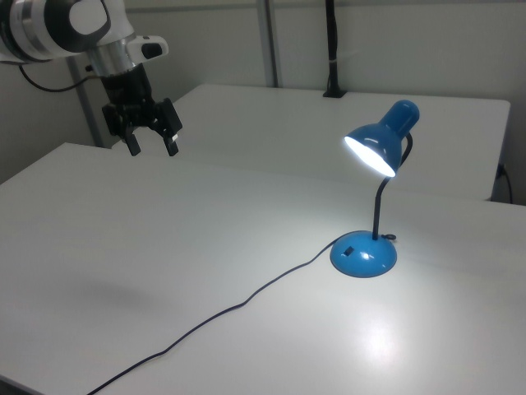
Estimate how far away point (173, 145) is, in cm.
89.5
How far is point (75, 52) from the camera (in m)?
0.723
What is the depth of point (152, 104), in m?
0.861
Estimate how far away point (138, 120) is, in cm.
88.7
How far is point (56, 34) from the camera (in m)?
0.690
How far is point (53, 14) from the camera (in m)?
0.682
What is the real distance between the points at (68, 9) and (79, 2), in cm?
2.0
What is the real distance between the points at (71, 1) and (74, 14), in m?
0.017
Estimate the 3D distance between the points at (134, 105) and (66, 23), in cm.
20.4
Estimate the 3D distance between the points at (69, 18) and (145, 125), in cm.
23.8
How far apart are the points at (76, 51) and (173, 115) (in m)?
0.199
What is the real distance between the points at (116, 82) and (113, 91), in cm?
1.9
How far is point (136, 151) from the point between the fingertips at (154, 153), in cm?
4.3
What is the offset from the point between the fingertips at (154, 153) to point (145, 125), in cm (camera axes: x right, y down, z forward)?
-0.7, -4.6, -4.7
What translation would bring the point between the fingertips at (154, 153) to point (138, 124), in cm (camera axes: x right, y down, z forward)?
-2.0, -4.8, -4.2
